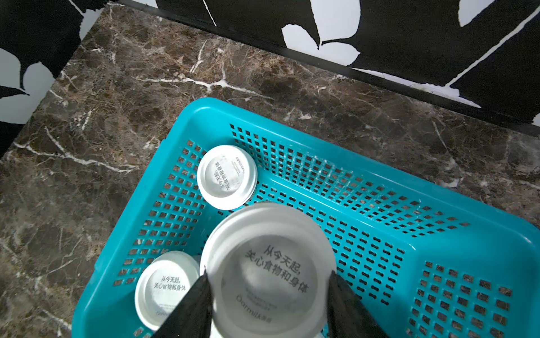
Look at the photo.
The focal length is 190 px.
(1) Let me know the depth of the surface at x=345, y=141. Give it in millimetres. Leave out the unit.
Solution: 289
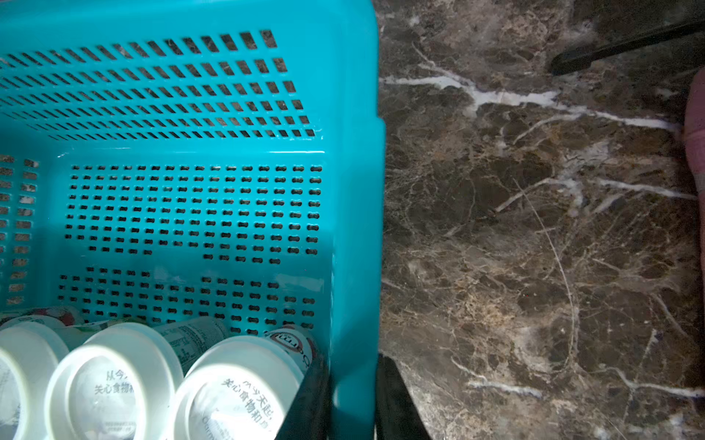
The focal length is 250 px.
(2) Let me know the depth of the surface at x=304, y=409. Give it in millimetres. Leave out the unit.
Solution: 67
